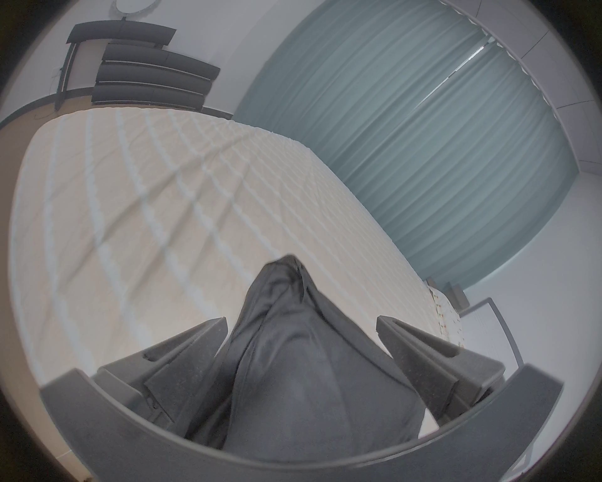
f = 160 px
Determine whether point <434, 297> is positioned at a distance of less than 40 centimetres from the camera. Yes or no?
no
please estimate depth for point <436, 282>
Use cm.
It's about 136.1 centimetres away.
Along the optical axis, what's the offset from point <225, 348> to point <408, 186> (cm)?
Looks like 103.6 centimetres.
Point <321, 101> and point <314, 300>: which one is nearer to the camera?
Point <314, 300> is closest.
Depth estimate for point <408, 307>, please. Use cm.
57.3 centimetres or so.
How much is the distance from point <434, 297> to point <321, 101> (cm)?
Best guess: 195.7 centimetres.
